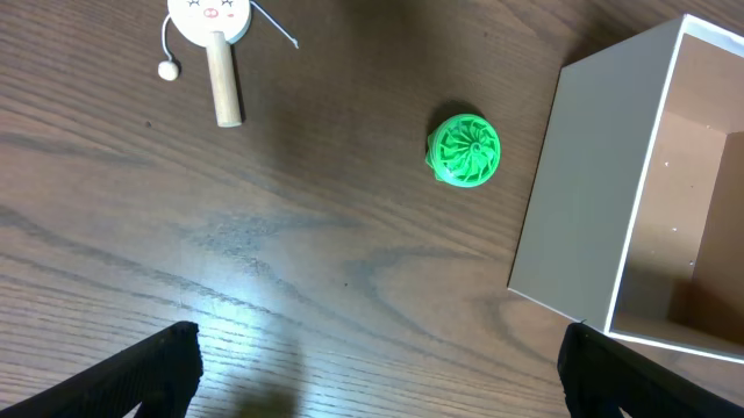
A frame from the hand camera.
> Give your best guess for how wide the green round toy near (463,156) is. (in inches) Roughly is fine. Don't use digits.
two inches
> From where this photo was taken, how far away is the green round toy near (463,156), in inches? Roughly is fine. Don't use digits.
ten inches
